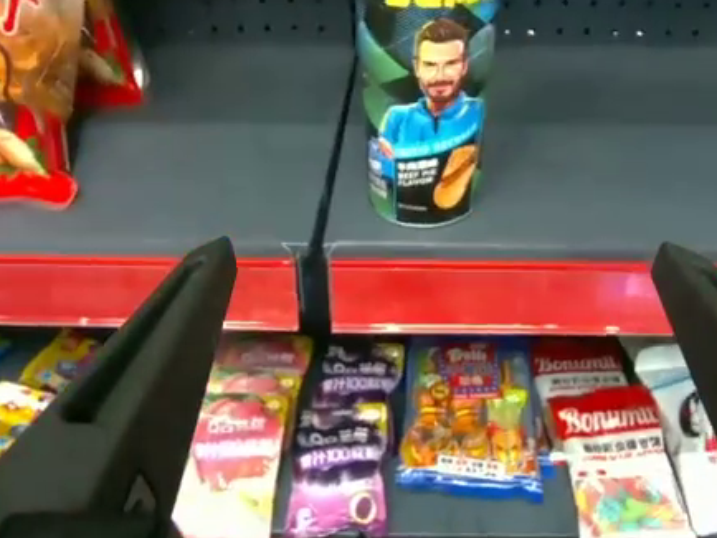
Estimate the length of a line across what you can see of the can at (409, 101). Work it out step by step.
True size ≈ 5.8 cm
Edge pixels: (364, 101), (484, 101)
Size in the image = 484 − 364 = 120 px
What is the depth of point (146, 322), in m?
0.097
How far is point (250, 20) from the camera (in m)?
0.490
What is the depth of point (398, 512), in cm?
58.3
